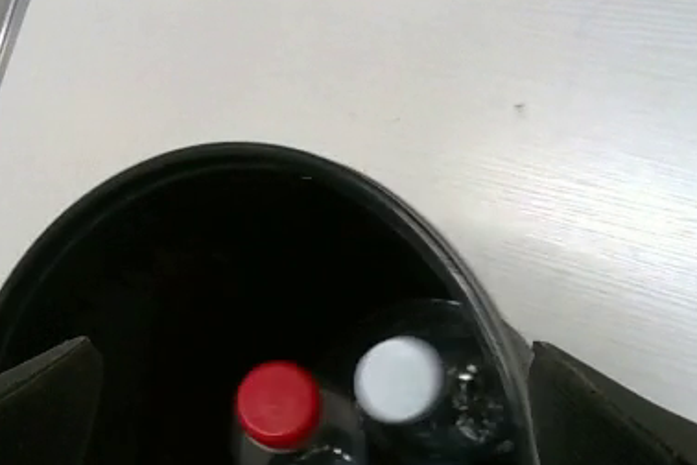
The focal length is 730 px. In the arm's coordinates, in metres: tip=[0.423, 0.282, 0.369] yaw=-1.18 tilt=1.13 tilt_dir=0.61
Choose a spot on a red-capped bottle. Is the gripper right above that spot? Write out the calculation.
Red-capped bottle: pixel (297, 432)
Spot straight below the gripper: (557, 402)
Offset right in the picture ≈ -0.058 m
Offset up in the picture ≈ -0.016 m
Picture right, in the arm's axes = (cos(yaw), sin(yaw)) = (cos(-1.18), sin(-1.18)) = (0.381, -0.925)
Picture up, in the arm's axes = (-sin(yaw), cos(yaw)) = (0.925, 0.381)
Move = offset right * picture right + offset up * picture up = -0.058 * (0.381, -0.925) + (-0.016) * (0.925, 0.381) = (-0.037, 0.048) m
Goal = tip + move = (0.423, 0.282) + (-0.037, 0.048) = (0.386, 0.330) m
Length of the move = sqrt((-0.037)^2 + 0.048^2) = 0.061 m
Lined up (within 0.02 m)? 0.061 >= 0.02, so no
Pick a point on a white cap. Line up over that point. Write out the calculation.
White cap: pixel (401, 369)
Spot straight below the gripper: (557, 402)
Offset right in the picture ≈ -0.023 m
Offset up in the picture ≈ 0.006 m
Picture right, in the arm's axes = (cos(yaw), sin(yaw)) = (cos(-1.18), sin(-1.18)) = (0.381, -0.925)
Picture up, in the arm's axes = (-sin(yaw), cos(yaw)) = (0.925, 0.381)
Move = offset right * picture right + offset up * picture up = -0.023 * (0.381, -0.925) + 0.006 * (0.925, 0.381) = (-0.003, 0.024) m
Goal = tip + move = (0.423, 0.282) + (-0.003, 0.024) = (0.420, 0.306) m
Length of the move = sqrt((-0.003)^2 + 0.024^2) = 0.024 m
Lined up already (within 0.02 m)? 0.024 >= 0.02, so no
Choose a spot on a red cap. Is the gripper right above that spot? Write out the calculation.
Red cap: pixel (277, 397)
Spot straight below the gripper: (557, 402)
Offset right in the picture ≈ -0.067 m
Offset up in the picture ≈ -0.004 m
Picture right, in the arm's axes = (cos(yaw), sin(yaw)) = (cos(-1.18), sin(-1.18)) = (0.381, -0.925)
Picture up, in the arm's axes = (-sin(yaw), cos(yaw)) = (0.925, 0.381)
Move = offset right * picture right + offset up * picture up = -0.067 * (0.381, -0.925) + (-0.004) * (0.925, 0.381) = (-0.029, 0.060) m
Goal = tip + move = (0.423, 0.282) + (-0.029, 0.060) = (0.394, 0.342) m
Length of the move = sqrt((-0.029)^2 + 0.060^2) = 0.067 m
Lined up (within 0.02 m)? 0.067 >= 0.02, so no
